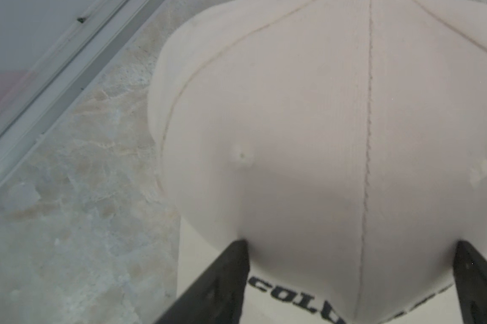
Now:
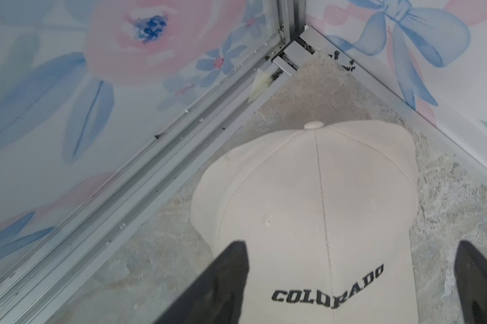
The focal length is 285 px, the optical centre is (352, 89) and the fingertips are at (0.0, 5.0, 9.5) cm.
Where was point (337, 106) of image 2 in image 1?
out of view
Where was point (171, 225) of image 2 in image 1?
[95, 130]
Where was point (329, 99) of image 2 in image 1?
out of view
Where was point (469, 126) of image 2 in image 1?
out of view
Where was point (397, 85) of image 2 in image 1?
out of view
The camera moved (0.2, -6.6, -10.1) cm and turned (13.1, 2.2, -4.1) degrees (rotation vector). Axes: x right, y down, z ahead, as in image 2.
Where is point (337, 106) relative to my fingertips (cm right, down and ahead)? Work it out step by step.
In image 1: out of view, so can't triangulate
Depth by eye ≈ 31.9 cm
Right of the camera ≈ -1.7 cm
Down from the camera ≈ 1.7 cm
Offset = (right, down, depth) − fingertips = (-1.7, 1.7, 31.9) − (0.0, 5.0, 9.5) = (-1.7, -3.3, 22.4) cm
Between the fingers? no
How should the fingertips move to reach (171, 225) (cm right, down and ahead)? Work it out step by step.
In image 1: (95, 130)
Lens distortion: small
Corrected for the turn = (95, 130) rotated by (-13.1, -2.2, 4.1) degrees = (54, 182)
Parallax in x = 54 − 171 = -117 px
Pixels from centre = 54 − 352 = -298 px
Depth = (focal length × move right − pixels from centre × move ahead) ÷ parallax = (285 × 0.2 − (-298) × (-10.1)) ÷ (-117) = (57 − 3009.8) ÷ (-117) = -2952.8 ÷ (-117) = 25.2 cm
Right of the camera ≈ -16.0 cm
Down from the camera ≈ 11.3 cm
Offset = (right, down, depth) − fingertips = (-16.0, 11.3, 25.2) − (0.0, 5.0, 9.5) = (-16.0, 6.3, 15.7) cm
Between the fingers? no
